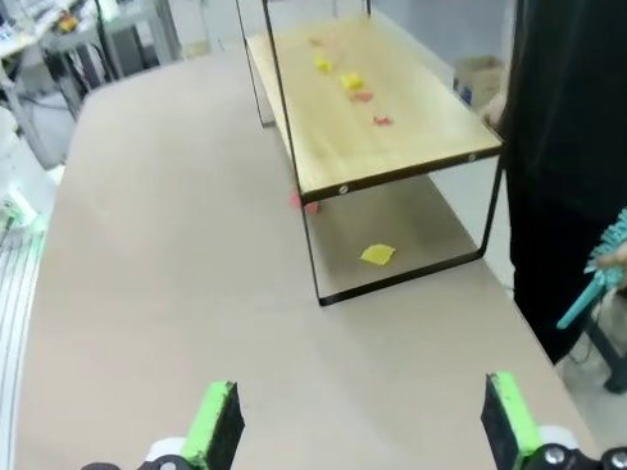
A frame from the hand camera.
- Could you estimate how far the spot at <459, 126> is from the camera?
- Approx. 40.0 centimetres.
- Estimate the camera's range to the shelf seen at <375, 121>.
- Approx. 43.3 centimetres.
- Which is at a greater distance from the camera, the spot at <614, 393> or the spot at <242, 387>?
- The spot at <614, 393>.
